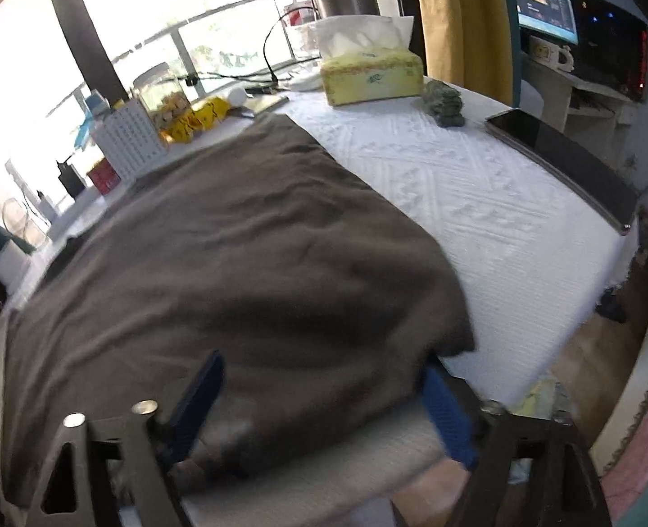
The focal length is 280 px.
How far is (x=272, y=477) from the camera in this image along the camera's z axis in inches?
3.73

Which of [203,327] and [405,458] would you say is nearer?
[405,458]

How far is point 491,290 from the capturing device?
12.6cm

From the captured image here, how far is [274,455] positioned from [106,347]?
15.4 cm

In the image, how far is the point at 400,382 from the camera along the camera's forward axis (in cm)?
10.7

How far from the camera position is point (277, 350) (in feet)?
0.43

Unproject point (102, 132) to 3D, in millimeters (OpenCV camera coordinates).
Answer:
(-334, -205, 287)

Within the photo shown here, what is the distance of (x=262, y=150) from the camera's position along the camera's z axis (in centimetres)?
24.0

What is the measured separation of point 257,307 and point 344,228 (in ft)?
0.22

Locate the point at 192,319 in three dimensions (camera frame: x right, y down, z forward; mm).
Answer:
(-78, 33, 149)

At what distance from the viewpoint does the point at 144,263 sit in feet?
0.64

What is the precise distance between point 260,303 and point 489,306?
118mm

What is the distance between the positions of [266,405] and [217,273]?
0.282 ft

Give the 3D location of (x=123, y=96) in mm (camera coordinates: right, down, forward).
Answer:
(-398, -343, 373)

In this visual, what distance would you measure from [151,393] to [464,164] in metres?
0.27

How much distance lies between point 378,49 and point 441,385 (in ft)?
1.13

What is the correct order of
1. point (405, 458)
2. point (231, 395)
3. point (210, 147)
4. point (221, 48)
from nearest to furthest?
1. point (405, 458)
2. point (231, 395)
3. point (210, 147)
4. point (221, 48)

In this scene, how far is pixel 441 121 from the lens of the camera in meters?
0.22

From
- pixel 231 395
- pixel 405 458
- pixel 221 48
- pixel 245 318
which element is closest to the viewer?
pixel 405 458

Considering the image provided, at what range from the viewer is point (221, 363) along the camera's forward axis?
0.10 metres

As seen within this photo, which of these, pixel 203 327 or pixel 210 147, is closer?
pixel 203 327

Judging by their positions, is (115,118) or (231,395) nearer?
(231,395)

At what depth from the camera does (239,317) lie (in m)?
0.14
